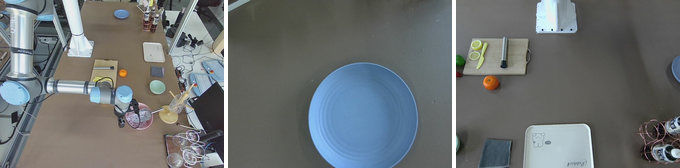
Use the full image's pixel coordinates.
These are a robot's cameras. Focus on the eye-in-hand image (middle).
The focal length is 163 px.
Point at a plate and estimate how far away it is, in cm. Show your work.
Position in the image: (362, 115)
Endpoints: (308, 115), (417, 115)
Apparent size = 417 - 308 = 109 px
Actual size ≈ 22.9 cm
Distance from the camera = focal length · actual size / apparent size = 163 · 22.9 / 109 = 34.2 cm
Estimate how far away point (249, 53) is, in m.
0.343
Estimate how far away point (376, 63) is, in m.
0.367
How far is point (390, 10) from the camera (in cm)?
38.3
